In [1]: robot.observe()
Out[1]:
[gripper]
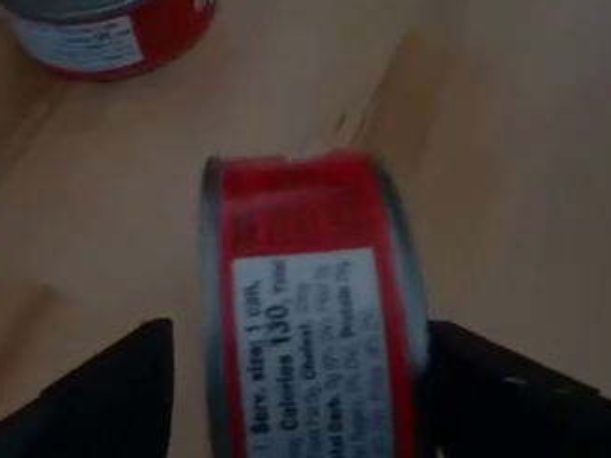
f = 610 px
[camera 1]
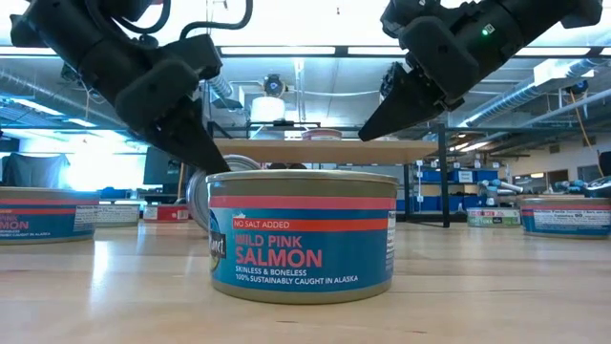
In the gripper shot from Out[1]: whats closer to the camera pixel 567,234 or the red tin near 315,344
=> the red tin near 315,344
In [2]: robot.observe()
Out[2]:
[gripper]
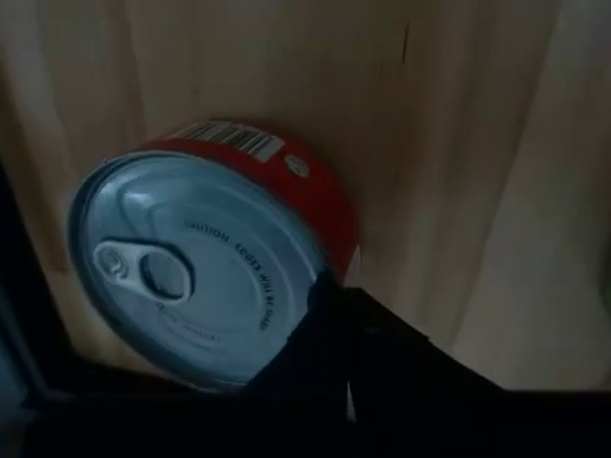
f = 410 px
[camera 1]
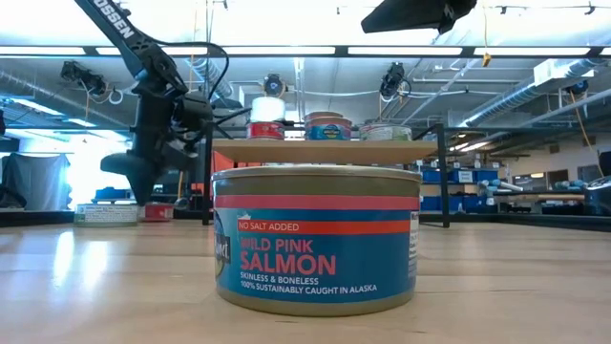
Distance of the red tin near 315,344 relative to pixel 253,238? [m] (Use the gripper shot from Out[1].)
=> 0.019 metres
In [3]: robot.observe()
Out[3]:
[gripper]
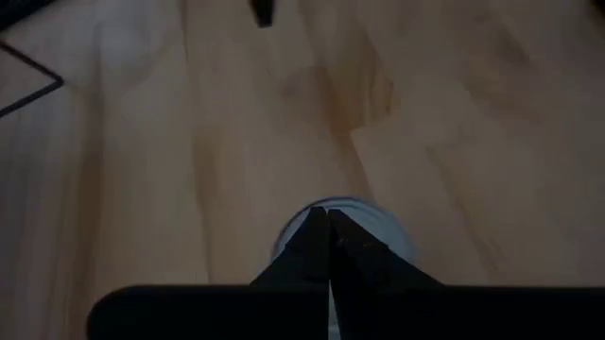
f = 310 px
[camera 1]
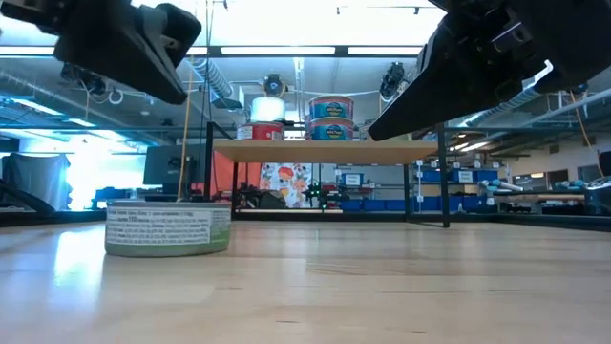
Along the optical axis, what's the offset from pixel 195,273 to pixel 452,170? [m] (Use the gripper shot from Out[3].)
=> -0.033 metres
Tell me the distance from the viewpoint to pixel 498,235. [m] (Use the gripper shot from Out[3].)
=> 0.185 metres
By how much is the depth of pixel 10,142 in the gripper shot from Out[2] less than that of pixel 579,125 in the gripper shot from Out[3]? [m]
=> 0.042 metres
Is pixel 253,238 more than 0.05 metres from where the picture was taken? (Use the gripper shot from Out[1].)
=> yes
